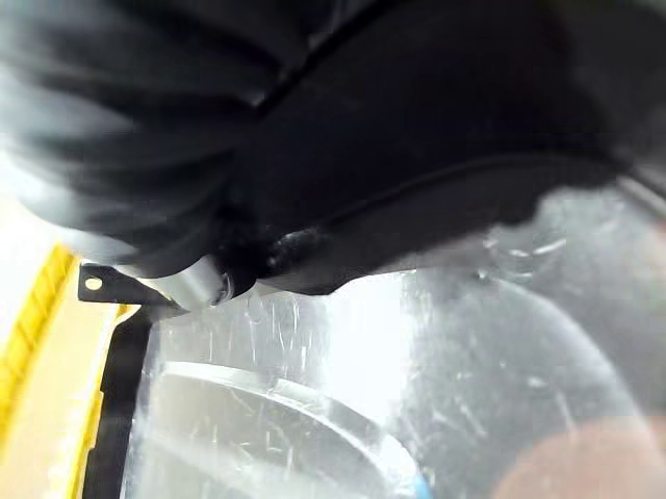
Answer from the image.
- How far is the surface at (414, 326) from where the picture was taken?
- 4.0 inches
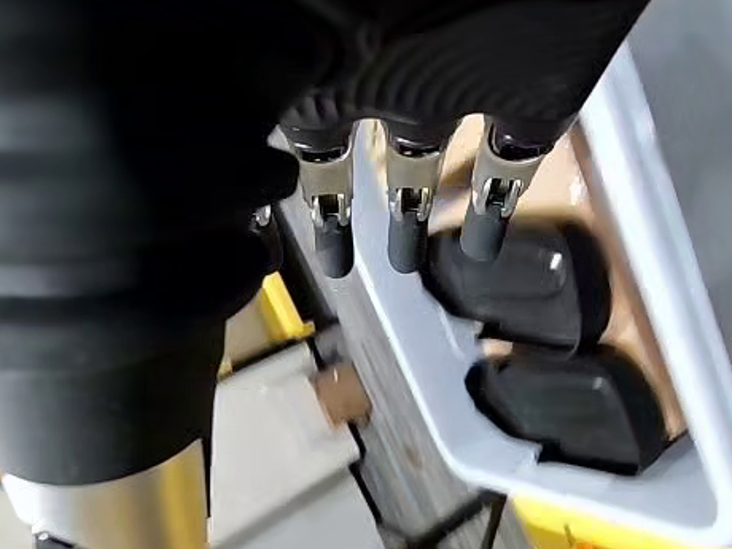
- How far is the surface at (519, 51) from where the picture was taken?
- 3.1 inches
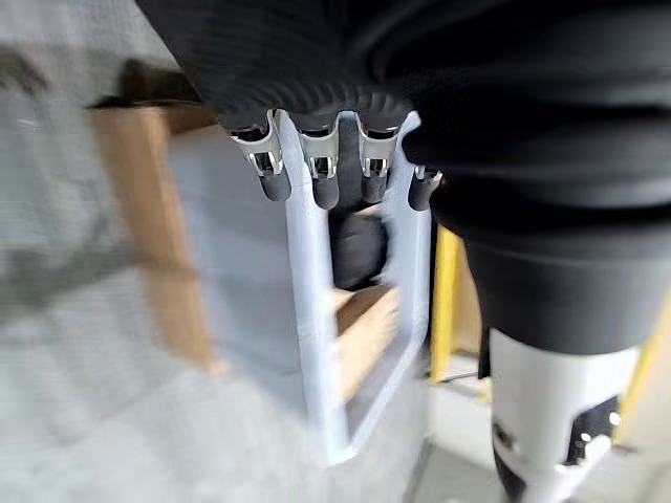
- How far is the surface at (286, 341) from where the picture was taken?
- 15.9 inches
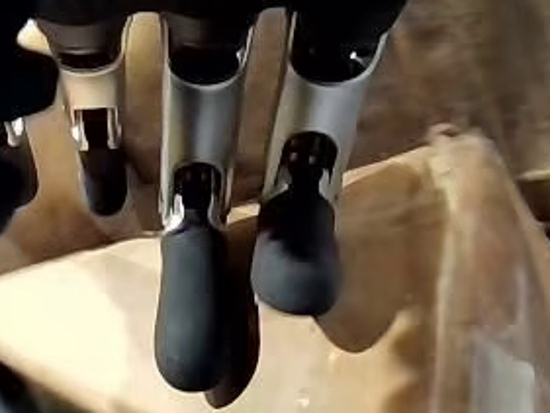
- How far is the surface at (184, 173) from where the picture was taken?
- 5.3 inches
